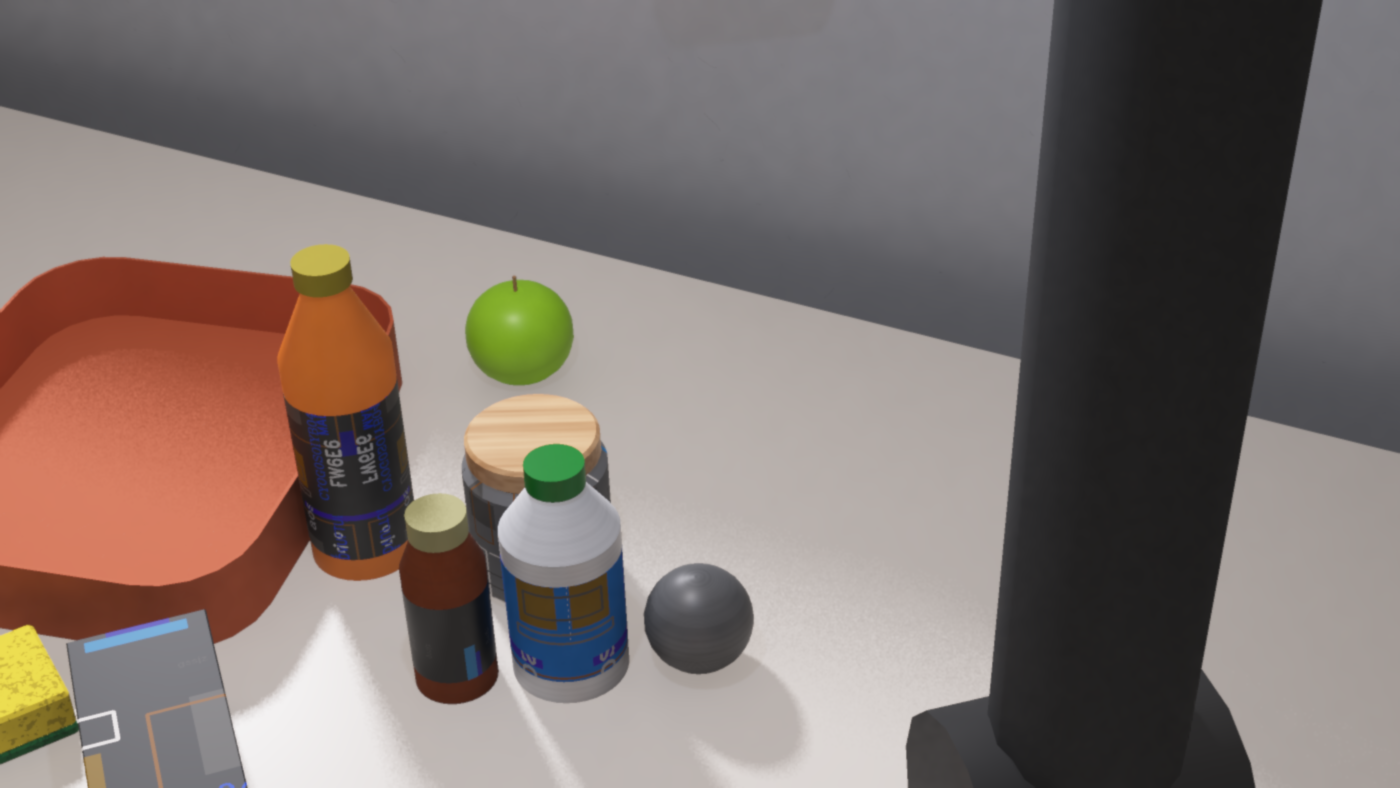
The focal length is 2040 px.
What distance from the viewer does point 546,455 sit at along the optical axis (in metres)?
0.991

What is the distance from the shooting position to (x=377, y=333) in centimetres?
105.7

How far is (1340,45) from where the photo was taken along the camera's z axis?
3.735 ft

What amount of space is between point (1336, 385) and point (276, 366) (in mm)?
661

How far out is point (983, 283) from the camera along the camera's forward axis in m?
1.337

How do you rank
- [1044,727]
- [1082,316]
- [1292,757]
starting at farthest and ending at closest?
[1292,757] > [1044,727] > [1082,316]

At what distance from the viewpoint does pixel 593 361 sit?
128.4 centimetres

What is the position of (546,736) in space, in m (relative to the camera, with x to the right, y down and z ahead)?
(-0.077, 0.172, 1.021)

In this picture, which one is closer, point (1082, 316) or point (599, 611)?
point (1082, 316)

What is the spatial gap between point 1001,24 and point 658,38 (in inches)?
9.53

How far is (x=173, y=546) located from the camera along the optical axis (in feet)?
3.753

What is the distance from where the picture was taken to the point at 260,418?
1.240 m

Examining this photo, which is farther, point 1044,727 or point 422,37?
point 422,37

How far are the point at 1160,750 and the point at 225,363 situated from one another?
71.7cm

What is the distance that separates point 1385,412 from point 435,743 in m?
0.624

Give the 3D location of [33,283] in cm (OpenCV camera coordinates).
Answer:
(-42.3, -7.0, 129.2)

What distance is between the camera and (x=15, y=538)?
115.3 centimetres
